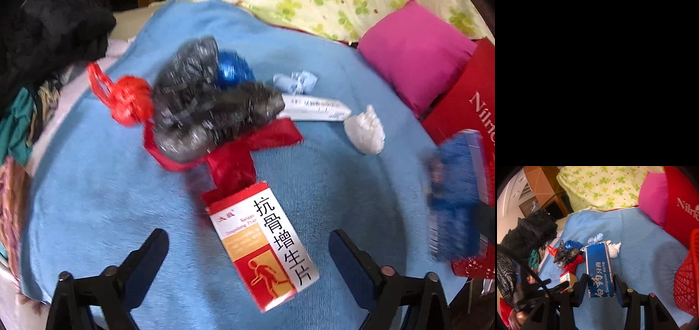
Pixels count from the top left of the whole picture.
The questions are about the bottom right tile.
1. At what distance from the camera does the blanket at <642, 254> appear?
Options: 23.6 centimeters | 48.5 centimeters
23.6 centimeters
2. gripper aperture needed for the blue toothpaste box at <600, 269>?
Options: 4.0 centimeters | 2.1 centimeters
4.0 centimeters
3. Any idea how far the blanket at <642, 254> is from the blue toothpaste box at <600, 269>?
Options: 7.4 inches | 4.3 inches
7.4 inches
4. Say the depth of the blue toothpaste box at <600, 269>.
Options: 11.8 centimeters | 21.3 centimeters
11.8 centimeters
